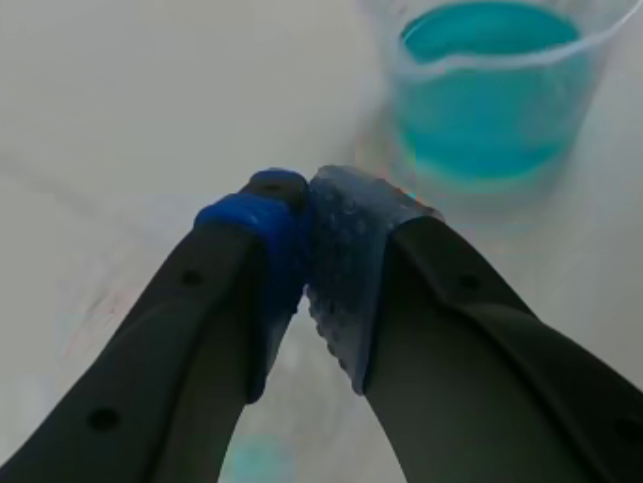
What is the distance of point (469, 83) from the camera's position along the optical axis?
252 millimetres

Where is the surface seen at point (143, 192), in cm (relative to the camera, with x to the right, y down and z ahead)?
(-7.4, -2.0, 30.1)

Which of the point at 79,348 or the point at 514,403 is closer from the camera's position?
the point at 514,403

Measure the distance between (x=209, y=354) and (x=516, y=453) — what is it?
0.099 feet

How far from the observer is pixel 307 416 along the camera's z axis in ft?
0.846

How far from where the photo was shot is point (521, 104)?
10.16 inches

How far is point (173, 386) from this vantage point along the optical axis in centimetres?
6.6

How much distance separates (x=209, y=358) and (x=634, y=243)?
236mm

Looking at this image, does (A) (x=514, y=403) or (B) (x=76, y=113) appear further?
(B) (x=76, y=113)

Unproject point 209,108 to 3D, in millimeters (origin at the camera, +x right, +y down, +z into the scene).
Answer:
(-49, -58, 317)

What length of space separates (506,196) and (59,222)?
0.180 meters

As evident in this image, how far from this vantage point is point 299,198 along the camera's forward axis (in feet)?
0.363

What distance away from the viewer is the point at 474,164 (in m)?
0.292

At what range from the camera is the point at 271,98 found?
0.316 m

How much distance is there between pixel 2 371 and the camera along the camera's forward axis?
27.4 cm

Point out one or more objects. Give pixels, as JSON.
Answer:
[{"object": "blue beaker", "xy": [502, 55]}]

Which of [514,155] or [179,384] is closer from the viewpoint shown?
[179,384]
